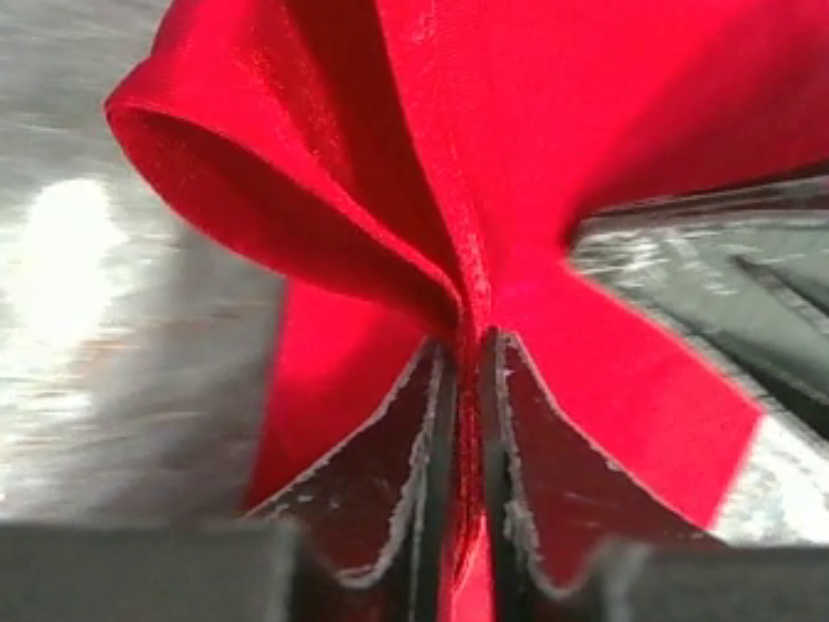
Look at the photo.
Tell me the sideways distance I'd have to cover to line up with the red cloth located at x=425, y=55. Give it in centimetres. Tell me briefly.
I'd say 0.7 centimetres to the left.

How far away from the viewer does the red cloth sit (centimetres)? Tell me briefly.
I'd say 14.9 centimetres.

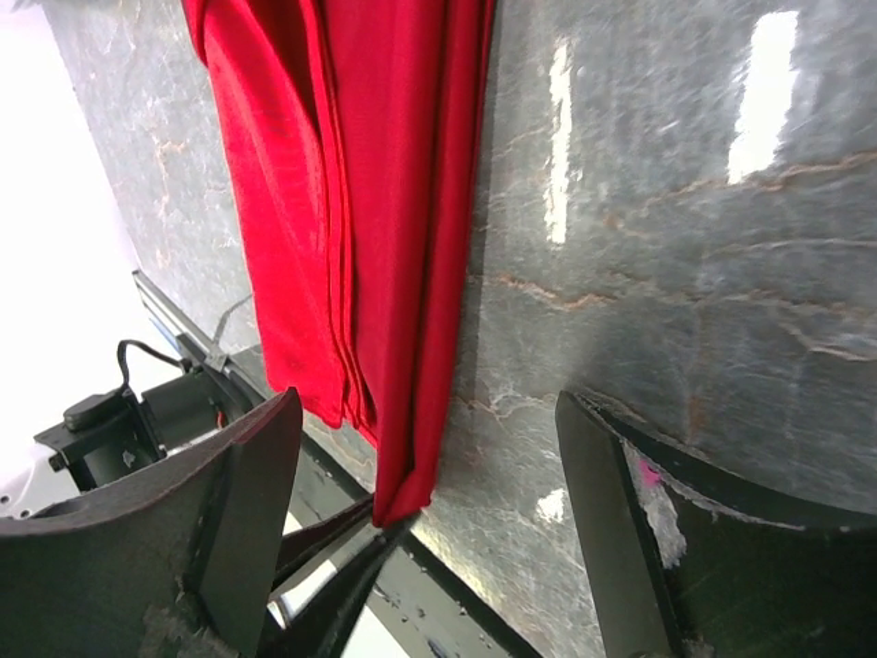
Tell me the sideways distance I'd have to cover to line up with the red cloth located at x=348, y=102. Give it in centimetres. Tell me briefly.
I'd say 2.6 centimetres to the left.

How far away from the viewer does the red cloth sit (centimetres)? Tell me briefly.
I'd say 17.3 centimetres.

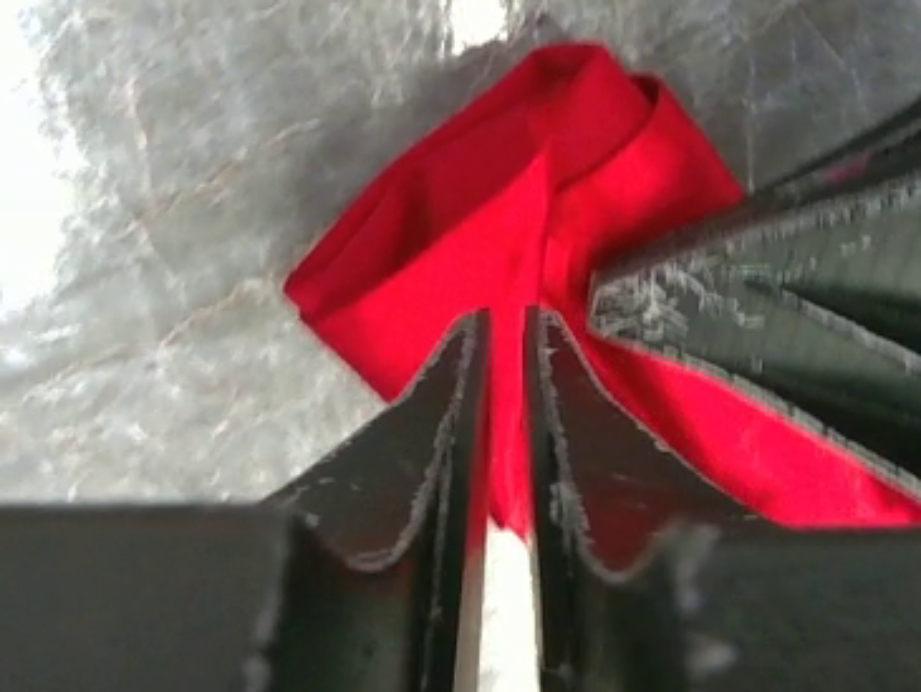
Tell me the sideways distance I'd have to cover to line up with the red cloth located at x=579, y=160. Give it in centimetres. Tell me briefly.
I'd say 1.4 centimetres to the right.

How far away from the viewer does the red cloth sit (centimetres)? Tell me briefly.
I'd say 19.2 centimetres.

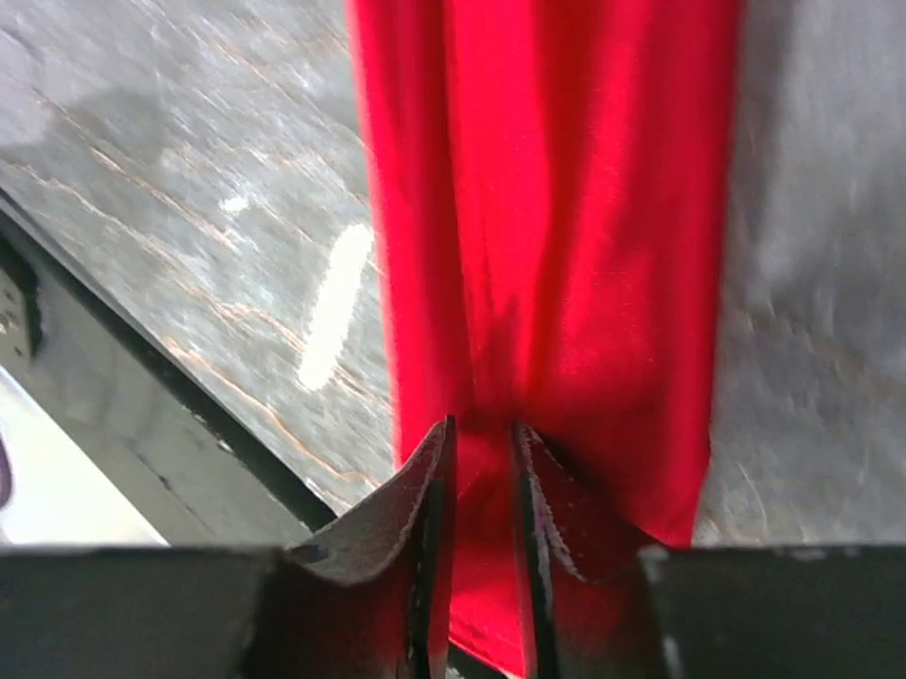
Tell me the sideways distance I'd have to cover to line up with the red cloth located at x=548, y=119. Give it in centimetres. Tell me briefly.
I'd say 1.3 centimetres to the right.

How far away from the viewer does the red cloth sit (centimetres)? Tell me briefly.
I'd say 11.6 centimetres.

